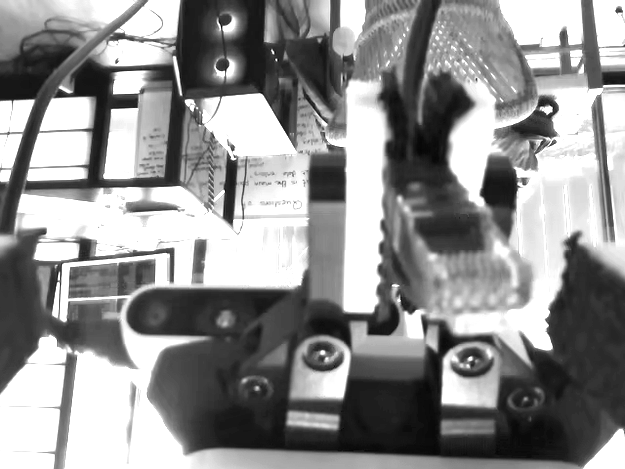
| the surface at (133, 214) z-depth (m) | 1.93 |
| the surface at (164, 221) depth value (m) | 2.00 |
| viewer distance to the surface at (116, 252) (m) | 2.41 |
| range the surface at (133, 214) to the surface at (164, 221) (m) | 0.11 |
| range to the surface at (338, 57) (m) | 1.96 |
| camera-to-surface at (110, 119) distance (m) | 2.68 |
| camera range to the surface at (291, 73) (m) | 2.16 |
